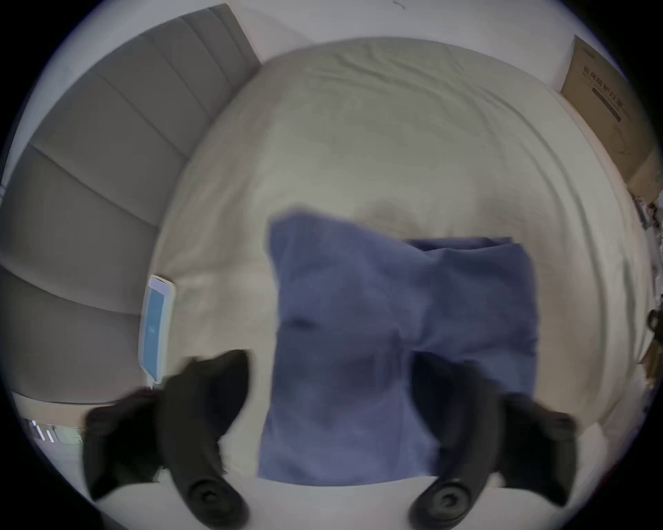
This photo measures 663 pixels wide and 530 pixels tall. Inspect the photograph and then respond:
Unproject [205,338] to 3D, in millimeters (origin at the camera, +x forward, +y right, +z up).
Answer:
(180, -140, -81)

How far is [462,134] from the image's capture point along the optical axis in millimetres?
191

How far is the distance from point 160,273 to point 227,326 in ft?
0.557

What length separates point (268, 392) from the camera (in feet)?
0.506

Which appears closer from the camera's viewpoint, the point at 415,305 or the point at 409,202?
the point at 415,305

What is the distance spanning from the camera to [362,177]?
0.650 ft

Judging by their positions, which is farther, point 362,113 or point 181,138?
point 181,138

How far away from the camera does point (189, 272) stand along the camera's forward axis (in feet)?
0.704

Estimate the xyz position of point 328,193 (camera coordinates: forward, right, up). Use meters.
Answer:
(0.201, -0.004, 0.078)

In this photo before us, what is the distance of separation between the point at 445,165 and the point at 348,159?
115mm

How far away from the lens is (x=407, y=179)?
18.7 centimetres

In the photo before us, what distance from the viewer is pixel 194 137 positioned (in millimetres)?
301

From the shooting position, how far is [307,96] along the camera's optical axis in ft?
0.905

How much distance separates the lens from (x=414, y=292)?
14.4 cm

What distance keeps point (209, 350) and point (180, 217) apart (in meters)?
0.221

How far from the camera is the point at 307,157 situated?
0.730ft

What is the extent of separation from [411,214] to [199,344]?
26.7 centimetres

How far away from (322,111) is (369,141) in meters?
0.116

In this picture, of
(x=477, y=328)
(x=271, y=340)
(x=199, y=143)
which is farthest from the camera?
(x=199, y=143)

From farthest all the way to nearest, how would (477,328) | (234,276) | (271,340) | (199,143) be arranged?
1. (199,143)
2. (234,276)
3. (271,340)
4. (477,328)

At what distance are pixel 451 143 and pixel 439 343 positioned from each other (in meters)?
0.236

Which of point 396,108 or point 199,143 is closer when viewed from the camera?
point 396,108

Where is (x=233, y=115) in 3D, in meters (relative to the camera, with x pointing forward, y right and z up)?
(0.321, -0.222, 0.341)
